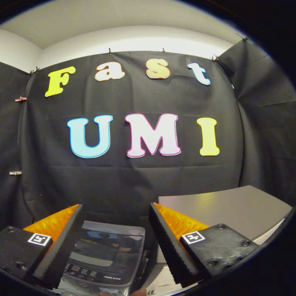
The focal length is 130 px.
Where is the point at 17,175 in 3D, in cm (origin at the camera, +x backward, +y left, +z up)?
(-64.7, 97.9, -24.2)

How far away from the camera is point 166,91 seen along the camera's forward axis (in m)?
0.89

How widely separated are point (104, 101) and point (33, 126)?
2.004 ft

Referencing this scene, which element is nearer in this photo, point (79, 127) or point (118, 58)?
point (79, 127)

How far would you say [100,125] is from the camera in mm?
826

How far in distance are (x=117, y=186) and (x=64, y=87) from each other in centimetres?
97.1

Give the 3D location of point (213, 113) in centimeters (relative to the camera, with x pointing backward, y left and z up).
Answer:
(-88.3, -49.3, 28.8)

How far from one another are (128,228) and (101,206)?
1.292 ft

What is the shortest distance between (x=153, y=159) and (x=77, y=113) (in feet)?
2.08

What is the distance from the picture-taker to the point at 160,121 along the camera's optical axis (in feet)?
2.84

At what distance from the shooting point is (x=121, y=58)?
2.958 ft

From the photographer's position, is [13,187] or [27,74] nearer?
[13,187]

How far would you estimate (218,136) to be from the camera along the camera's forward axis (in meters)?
0.87

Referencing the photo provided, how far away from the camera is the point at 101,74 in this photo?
0.87 metres

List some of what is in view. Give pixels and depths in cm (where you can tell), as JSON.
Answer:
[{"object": "control panel", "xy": [92, 274]}, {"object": "washing machine", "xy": [105, 257]}, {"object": "black cloth wall", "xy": [113, 180], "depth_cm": 79.0}]

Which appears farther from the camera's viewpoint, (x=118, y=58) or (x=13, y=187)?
(x=118, y=58)

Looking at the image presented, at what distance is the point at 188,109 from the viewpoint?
0.89 m

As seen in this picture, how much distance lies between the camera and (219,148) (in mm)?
863
